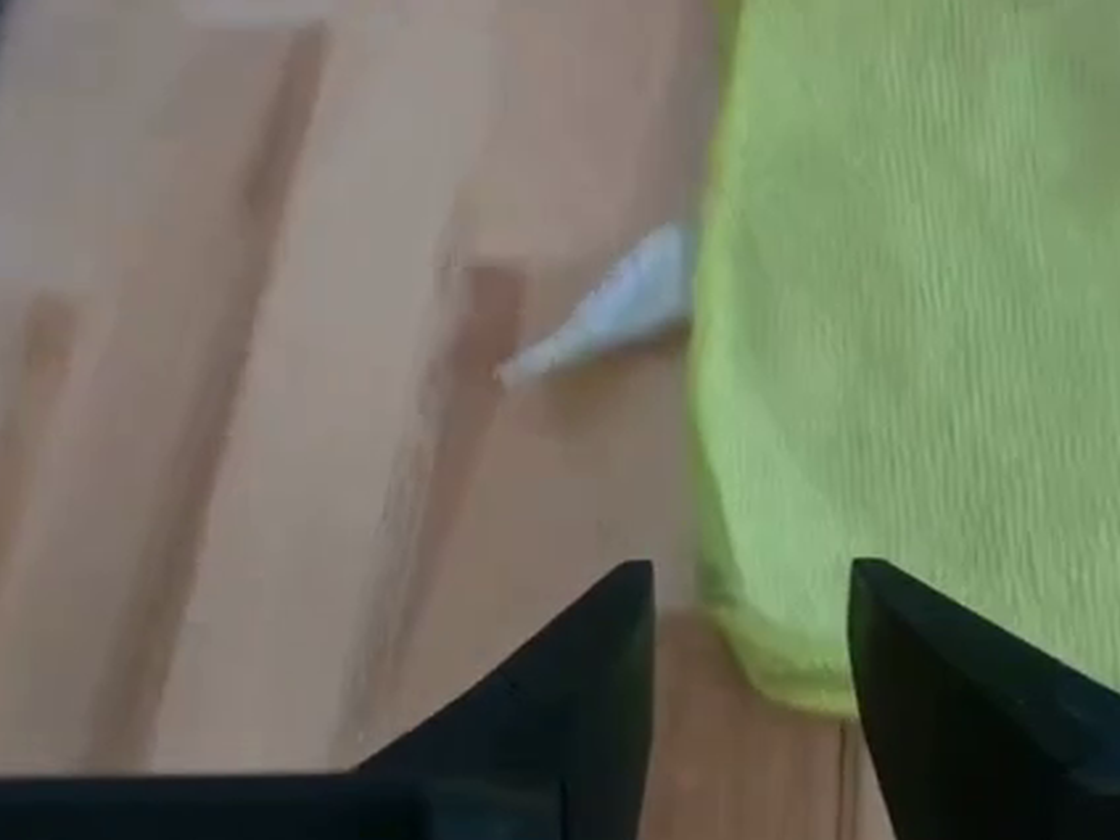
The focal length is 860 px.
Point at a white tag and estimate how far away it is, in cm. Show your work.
Position in the image: (616, 299)
Edge pixels: (588, 291), (638, 347)
Size in the image = sqrt((638 - 588)^2 + (347 - 291)^2) = 75 px
Actual size: about 1.5 cm
Distance = focal length * actual size / size in the image = 860 * 1.5 / 75 = 17.2 cm
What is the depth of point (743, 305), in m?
0.16
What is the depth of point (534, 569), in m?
0.15
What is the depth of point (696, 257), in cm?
16.4
